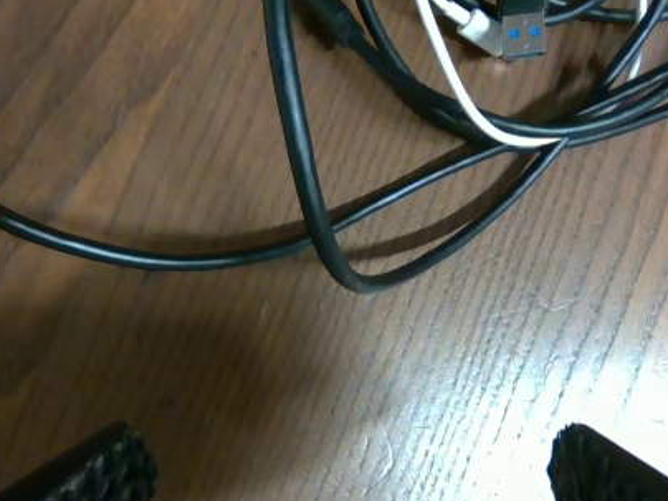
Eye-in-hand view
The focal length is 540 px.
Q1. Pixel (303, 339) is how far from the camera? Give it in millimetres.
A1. 162

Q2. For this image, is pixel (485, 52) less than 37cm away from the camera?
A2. Yes.

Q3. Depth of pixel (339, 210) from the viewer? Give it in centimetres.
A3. 16.8

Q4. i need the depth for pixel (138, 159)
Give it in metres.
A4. 0.163

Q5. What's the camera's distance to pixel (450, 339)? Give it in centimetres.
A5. 16.7

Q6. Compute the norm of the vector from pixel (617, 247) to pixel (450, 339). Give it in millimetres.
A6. 67

